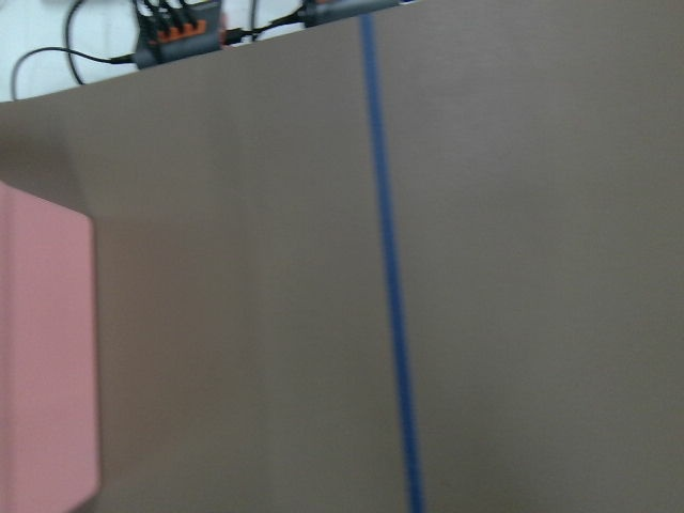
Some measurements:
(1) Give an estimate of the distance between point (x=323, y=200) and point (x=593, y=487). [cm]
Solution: 26.3
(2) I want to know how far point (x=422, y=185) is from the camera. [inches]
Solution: 13.9
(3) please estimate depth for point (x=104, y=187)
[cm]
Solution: 40.3
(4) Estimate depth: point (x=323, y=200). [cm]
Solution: 36.7
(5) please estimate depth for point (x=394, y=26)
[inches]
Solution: 14.6
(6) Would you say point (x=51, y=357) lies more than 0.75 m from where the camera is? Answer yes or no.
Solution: no
